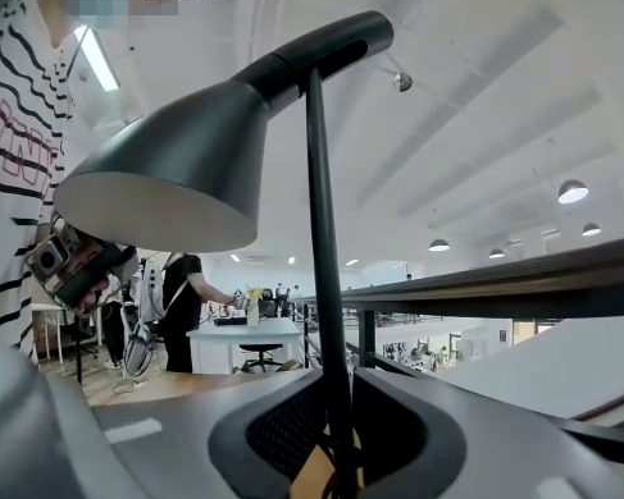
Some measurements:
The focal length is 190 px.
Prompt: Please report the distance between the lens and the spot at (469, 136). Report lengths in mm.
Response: 2873

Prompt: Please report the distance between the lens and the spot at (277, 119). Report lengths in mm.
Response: 3244

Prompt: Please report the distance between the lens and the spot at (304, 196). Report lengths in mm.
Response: 5695

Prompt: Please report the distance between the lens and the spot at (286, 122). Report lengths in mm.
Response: 3323

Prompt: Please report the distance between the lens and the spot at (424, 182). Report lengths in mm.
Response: 4501

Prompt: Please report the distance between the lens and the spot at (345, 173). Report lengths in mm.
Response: 4690

